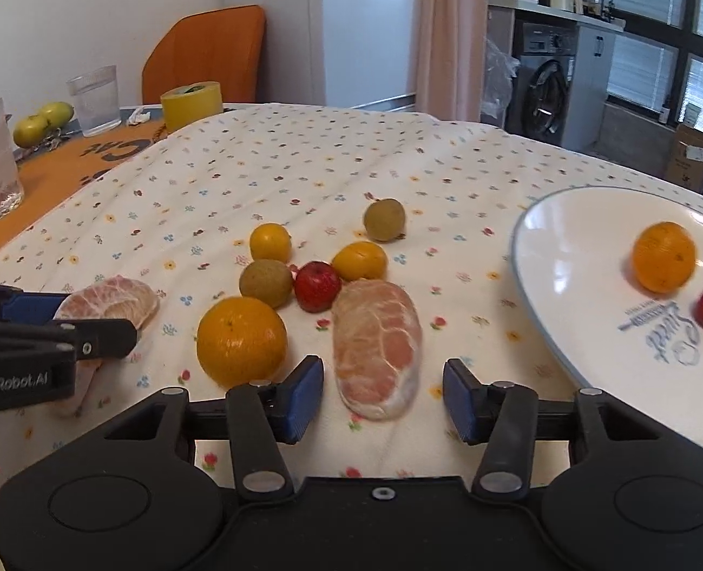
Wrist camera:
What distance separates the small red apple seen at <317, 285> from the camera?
Estimated at 19.4 centimeters.
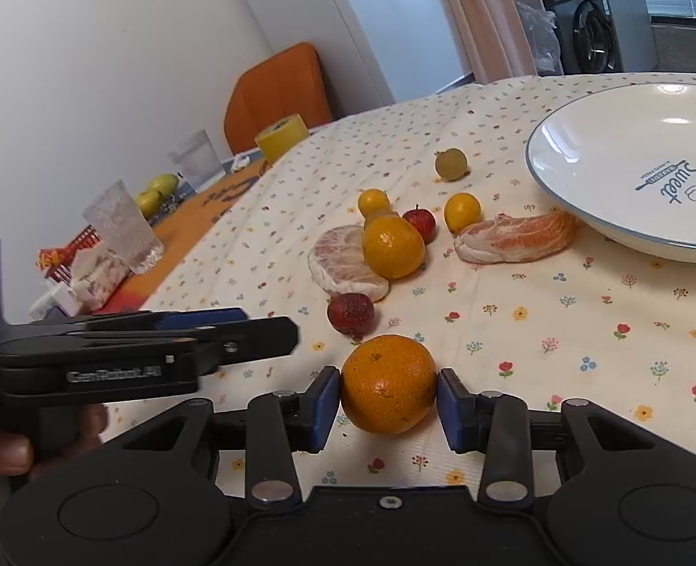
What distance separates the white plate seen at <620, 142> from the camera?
Estimated at 22.7 centimeters.
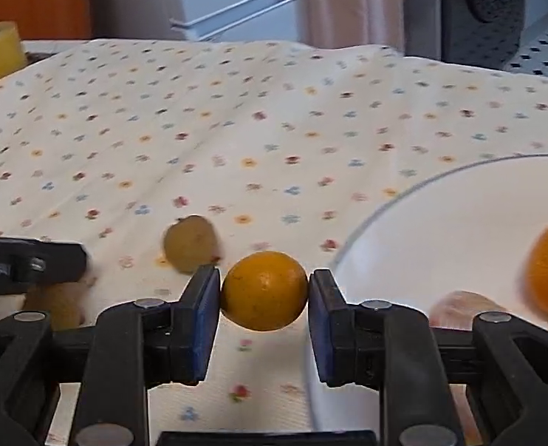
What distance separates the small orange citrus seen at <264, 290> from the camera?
Estimated at 13.5 centimeters.
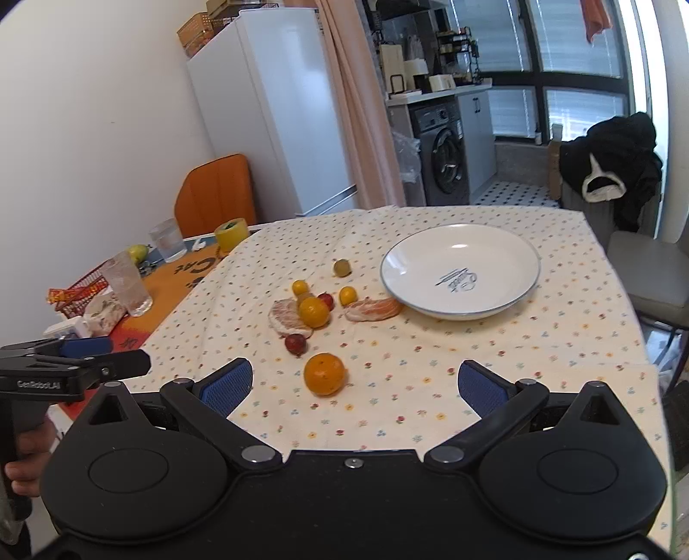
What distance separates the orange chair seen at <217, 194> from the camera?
Estimated at 127.0 centimeters.
